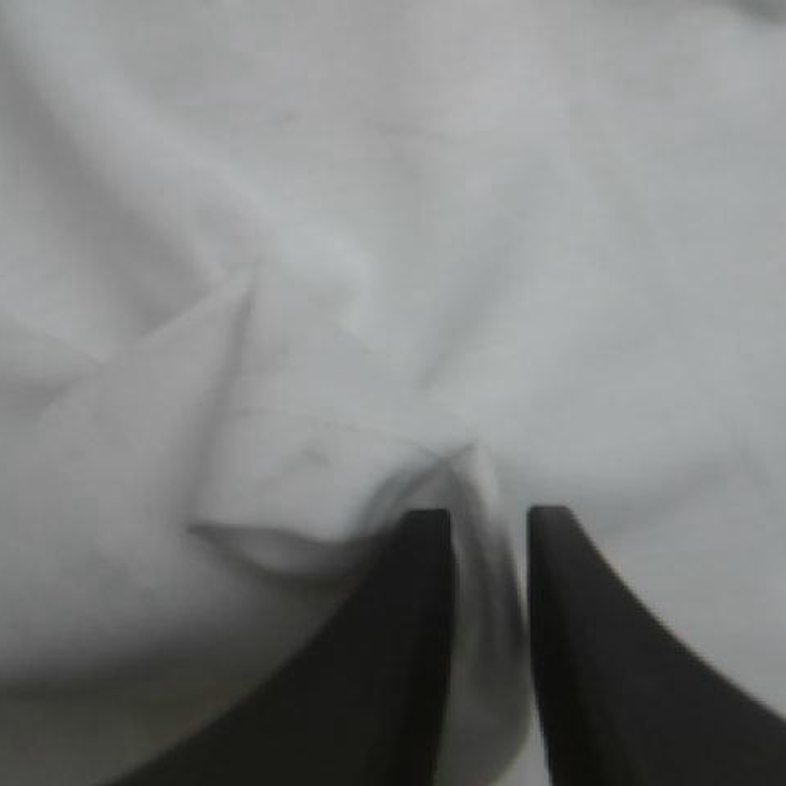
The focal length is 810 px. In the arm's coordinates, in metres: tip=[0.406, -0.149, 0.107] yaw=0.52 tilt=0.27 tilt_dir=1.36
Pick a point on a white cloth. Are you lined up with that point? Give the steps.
White cloth: pixel (329, 266)
Spot straight below the gripper: (473, 520)
Gap right in the image ≈ -0.022 m
Gap up in the image ≈ 0.045 m
Image right, in the arm's axes = (cos(yaw), sin(yaw)) = (cos(0.52), sin(0.52)) = (0.868, 0.497)
Image up, in the arm's axes = (-sin(yaw), cos(yaw)) = (-0.497, 0.868)
Move = gap right × image right + gap up × image up = -0.022 × (0.868, 0.497) + 0.045 × (-0.497, 0.868) = (-0.041, 0.028) m
New position = tip + move = (0.406, -0.149) + (-0.041, 0.028) = (0.365, -0.121) m
Length of the move = √((-0.041)² + 0.028²) = 0.050 m
Lined up (within 0.02 m)? 0.050 ≥ 0.02, so no
